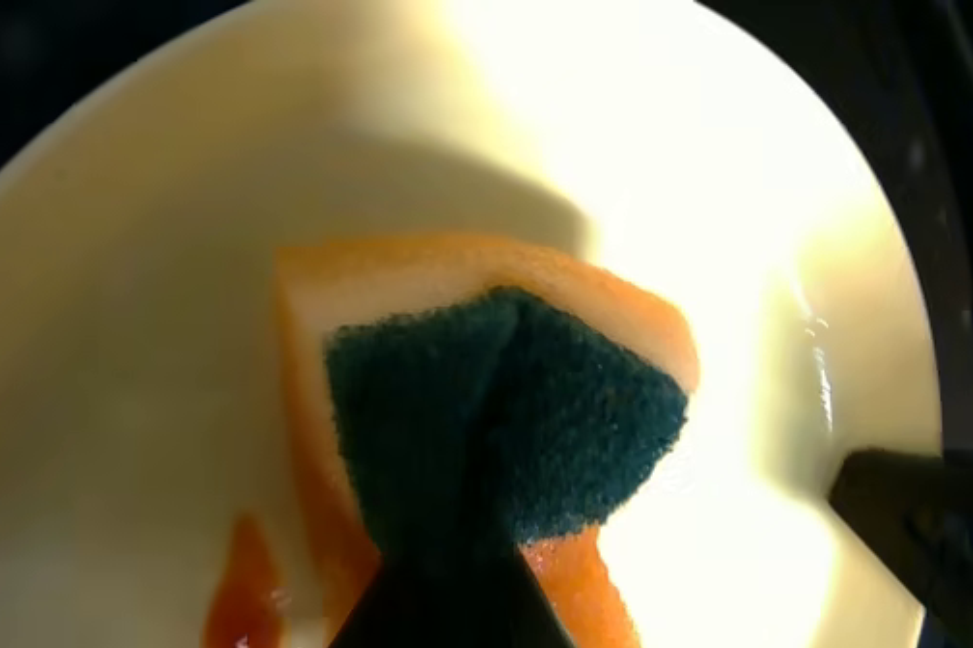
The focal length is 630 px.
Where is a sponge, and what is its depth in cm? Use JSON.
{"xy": [481, 386], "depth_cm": 10.1}
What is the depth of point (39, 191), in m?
0.07
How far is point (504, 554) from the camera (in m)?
0.09
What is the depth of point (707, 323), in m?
0.13
